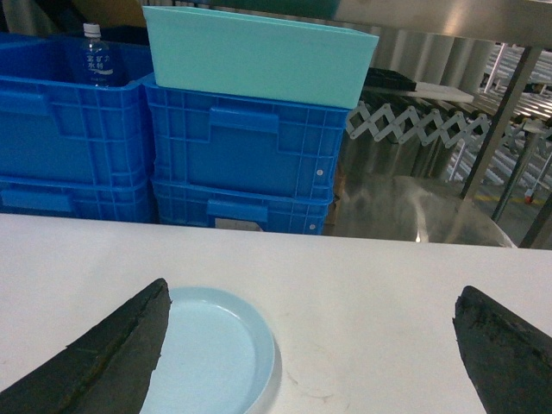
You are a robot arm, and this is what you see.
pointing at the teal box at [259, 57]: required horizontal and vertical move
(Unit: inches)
Left: 1.9 inches, up: 0.8 inches.
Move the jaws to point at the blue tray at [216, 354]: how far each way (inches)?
Left: 3.2 inches, down: 9.5 inches.
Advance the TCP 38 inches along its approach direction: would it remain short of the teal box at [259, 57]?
No.
